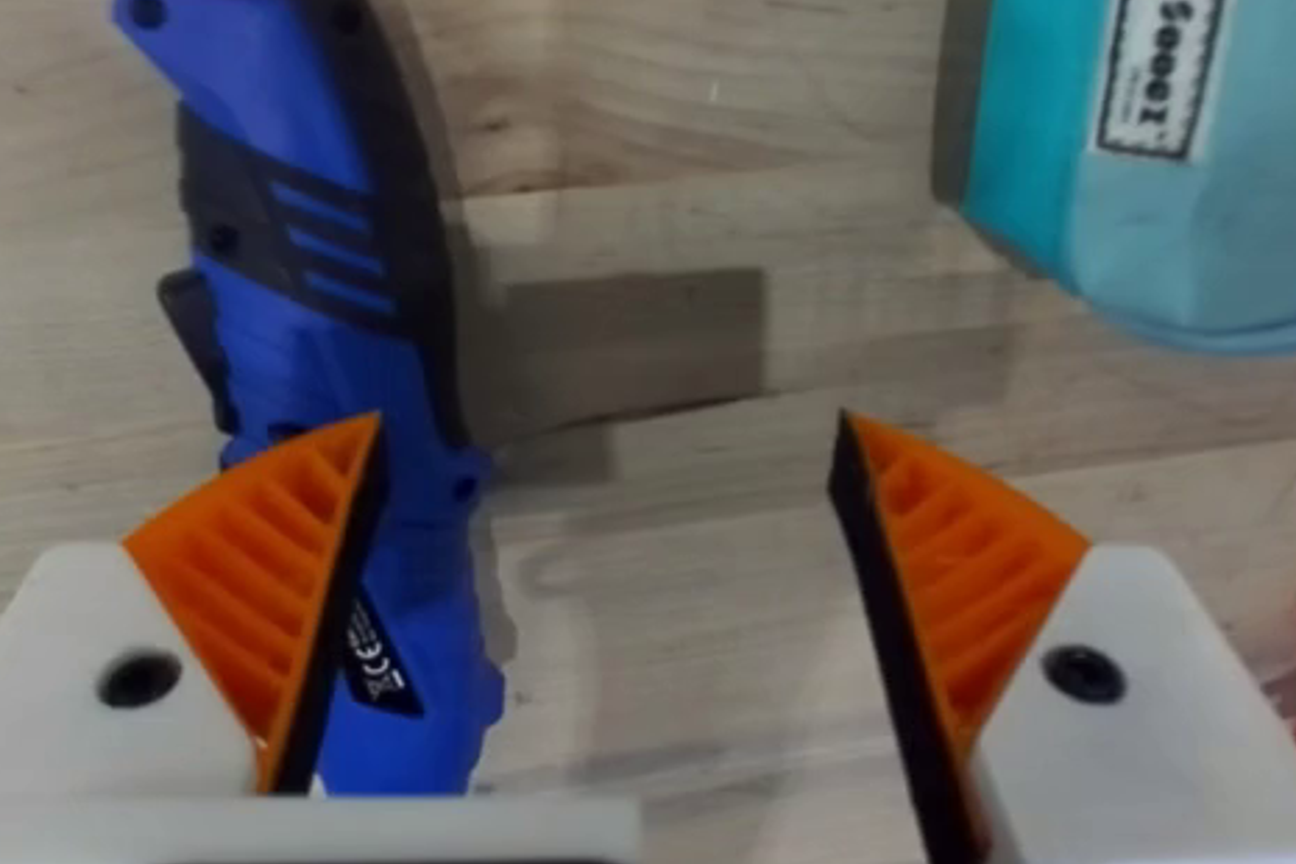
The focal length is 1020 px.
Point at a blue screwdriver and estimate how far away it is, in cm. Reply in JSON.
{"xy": [316, 255], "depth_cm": 18.7}
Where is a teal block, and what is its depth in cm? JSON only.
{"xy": [1222, 115], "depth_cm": 17.9}
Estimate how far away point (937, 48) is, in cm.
22.9
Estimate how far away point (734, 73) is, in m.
0.22
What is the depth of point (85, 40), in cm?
20.3
